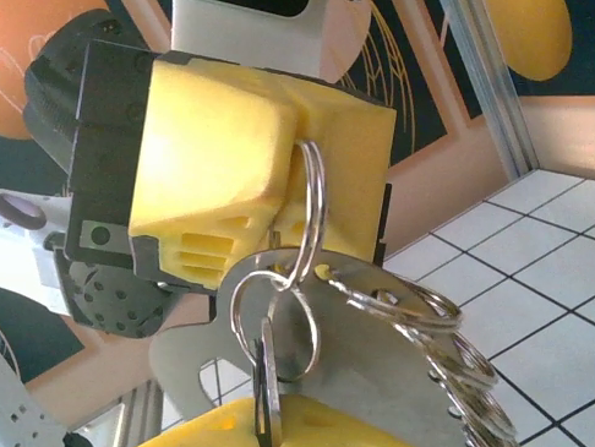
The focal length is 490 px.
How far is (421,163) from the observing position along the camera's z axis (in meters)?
0.826

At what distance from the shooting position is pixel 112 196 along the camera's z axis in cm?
14.6

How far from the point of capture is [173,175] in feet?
0.281

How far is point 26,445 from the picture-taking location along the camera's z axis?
425 mm

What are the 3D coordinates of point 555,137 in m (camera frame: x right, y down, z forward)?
(0.389, -0.129, 0.767)

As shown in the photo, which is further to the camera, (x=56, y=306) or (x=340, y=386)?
(x=56, y=306)

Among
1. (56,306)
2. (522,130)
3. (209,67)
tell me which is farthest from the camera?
(522,130)

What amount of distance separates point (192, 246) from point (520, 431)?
41.8 centimetres

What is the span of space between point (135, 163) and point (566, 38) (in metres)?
0.671

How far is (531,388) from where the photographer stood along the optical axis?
1.466 feet

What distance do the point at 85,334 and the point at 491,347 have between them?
612 mm

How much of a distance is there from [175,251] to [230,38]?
83 mm

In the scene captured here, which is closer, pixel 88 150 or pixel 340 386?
pixel 340 386

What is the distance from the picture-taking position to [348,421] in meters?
0.078

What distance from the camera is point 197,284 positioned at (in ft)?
0.407

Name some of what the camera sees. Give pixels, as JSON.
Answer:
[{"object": "keys", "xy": [265, 390]}]

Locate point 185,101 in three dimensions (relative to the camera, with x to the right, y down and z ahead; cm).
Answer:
(-2.0, -2.2, 8.5)

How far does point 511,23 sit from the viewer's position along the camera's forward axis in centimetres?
72.3
